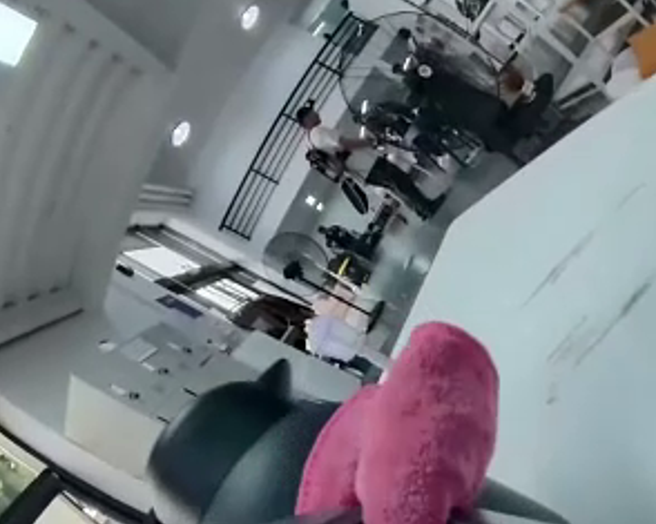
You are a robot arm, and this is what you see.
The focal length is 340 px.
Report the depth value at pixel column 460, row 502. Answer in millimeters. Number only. 72
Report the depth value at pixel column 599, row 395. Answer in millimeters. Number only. 167
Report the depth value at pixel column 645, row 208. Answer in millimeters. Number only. 214
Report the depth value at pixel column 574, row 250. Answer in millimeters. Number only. 284
